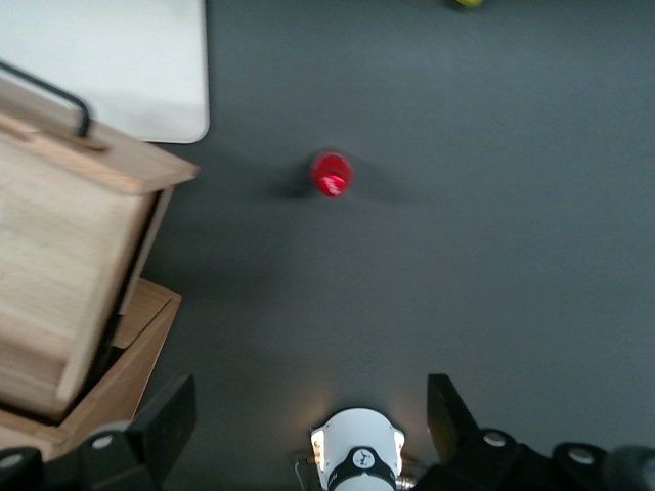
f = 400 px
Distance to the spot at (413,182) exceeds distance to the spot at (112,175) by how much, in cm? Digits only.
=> 33.6
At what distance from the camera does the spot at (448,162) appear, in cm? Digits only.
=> 63.9
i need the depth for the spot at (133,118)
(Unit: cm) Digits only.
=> 59.6
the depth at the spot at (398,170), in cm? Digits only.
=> 64.1
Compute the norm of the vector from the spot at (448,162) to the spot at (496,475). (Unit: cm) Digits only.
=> 60.6
